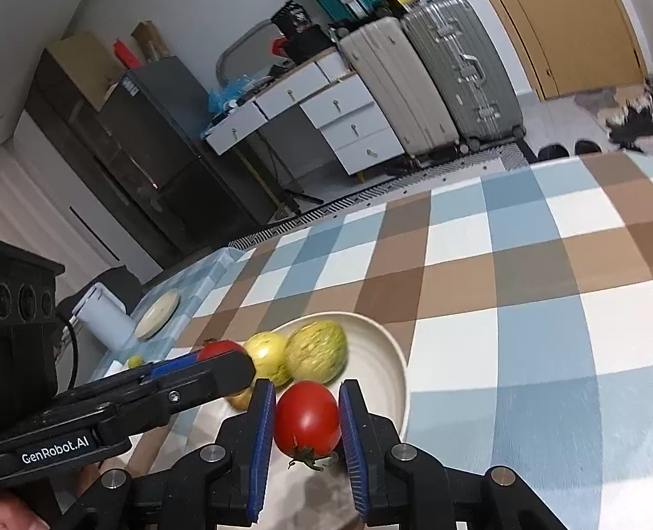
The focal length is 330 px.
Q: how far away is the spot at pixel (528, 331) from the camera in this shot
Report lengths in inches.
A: 7.4
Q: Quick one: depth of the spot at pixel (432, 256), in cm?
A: 30.3
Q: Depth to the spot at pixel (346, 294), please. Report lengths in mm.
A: 332
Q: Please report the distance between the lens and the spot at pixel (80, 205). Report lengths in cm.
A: 257.0
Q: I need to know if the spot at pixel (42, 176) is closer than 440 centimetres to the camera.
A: Yes.
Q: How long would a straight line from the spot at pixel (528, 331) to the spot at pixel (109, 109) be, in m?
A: 2.523
